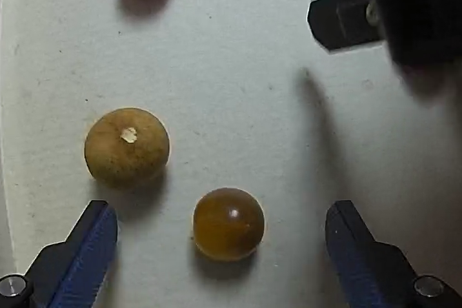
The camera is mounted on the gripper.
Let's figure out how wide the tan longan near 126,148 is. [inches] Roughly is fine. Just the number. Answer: 1
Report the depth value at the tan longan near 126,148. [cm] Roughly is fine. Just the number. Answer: 11
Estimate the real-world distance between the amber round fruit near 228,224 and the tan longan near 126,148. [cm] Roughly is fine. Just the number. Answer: 4
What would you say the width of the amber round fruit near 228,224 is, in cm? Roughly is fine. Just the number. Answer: 2
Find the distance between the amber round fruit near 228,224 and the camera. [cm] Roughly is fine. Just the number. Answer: 11
